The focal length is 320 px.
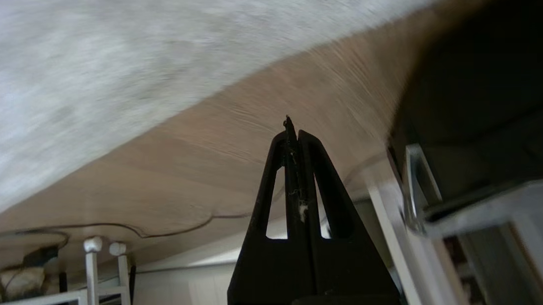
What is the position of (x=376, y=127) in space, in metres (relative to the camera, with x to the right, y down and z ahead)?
(0.234, -0.056, 0.718)

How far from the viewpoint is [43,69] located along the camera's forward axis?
32.6cm

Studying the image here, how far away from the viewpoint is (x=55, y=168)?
20.51 inches

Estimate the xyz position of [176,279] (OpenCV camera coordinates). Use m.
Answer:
(-0.661, 0.891, 2.220)

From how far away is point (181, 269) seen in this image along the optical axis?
2.276 meters

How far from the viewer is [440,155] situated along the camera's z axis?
0.485m

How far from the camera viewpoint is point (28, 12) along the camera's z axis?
0.267 metres

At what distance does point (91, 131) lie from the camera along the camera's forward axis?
1.473ft

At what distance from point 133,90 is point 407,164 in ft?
1.520

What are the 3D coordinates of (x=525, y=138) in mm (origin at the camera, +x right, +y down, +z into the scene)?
(277, -16, 349)

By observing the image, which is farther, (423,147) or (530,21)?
(423,147)

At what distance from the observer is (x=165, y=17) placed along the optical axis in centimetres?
30.4

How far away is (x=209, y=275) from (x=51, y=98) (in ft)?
7.627

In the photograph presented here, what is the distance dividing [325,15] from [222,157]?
1.230ft

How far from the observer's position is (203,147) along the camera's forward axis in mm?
590

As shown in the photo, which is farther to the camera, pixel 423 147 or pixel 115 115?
pixel 423 147

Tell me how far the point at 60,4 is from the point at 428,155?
51.9 cm

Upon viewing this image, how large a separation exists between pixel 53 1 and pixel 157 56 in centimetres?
10.4

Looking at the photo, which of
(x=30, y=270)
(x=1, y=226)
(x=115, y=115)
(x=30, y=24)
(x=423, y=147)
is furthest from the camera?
(x=30, y=270)

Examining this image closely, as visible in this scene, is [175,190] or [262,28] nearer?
[262,28]

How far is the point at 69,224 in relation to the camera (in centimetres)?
81.1

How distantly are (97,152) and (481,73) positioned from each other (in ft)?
1.813

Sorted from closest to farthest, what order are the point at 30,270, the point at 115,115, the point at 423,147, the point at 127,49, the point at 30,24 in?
the point at 30,24 → the point at 127,49 → the point at 115,115 → the point at 423,147 → the point at 30,270
